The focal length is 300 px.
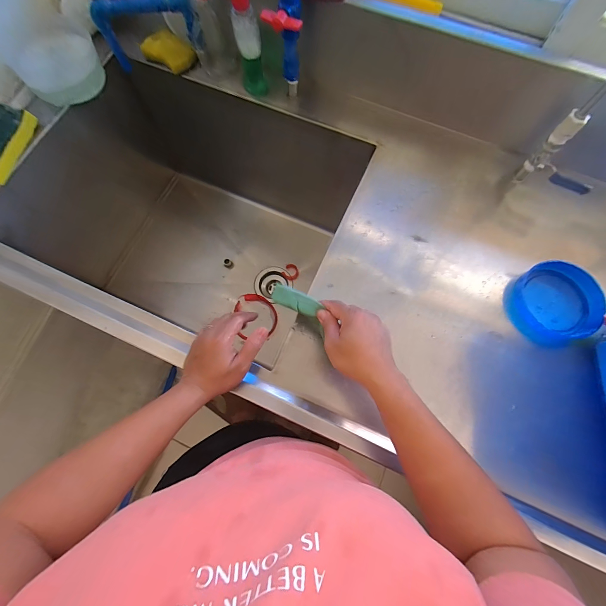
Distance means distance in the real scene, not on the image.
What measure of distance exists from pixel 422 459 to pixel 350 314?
17.3 cm

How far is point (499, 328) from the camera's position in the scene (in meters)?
0.480

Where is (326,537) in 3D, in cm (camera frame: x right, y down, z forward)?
(1.5, 14.4, 18.7)

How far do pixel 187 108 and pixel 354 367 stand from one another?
85.3 centimetres

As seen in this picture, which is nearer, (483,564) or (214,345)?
(483,564)

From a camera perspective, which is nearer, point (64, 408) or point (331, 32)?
point (331, 32)

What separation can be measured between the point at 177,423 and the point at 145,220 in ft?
2.595

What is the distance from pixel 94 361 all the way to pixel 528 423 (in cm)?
129.3

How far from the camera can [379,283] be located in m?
0.504

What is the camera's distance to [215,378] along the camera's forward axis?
404mm

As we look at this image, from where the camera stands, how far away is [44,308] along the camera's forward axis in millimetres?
836

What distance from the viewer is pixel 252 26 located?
511 millimetres

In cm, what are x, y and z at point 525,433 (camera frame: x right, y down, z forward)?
(32.8, 19.2, 44.8)

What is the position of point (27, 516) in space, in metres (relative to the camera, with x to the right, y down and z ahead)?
(-0.233, 0.181, 0.257)

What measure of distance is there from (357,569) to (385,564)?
0.058ft

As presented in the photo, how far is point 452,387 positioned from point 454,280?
0.172m

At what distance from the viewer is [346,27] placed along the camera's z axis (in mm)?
514

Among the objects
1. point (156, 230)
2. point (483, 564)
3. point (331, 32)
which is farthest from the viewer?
point (156, 230)

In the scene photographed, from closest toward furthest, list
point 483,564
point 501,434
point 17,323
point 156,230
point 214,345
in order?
point 483,564 → point 214,345 → point 501,434 → point 17,323 → point 156,230

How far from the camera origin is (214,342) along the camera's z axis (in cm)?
40.7

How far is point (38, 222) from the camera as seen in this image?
2.229 ft

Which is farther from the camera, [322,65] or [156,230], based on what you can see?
[156,230]

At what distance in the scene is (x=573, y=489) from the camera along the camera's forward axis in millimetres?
425
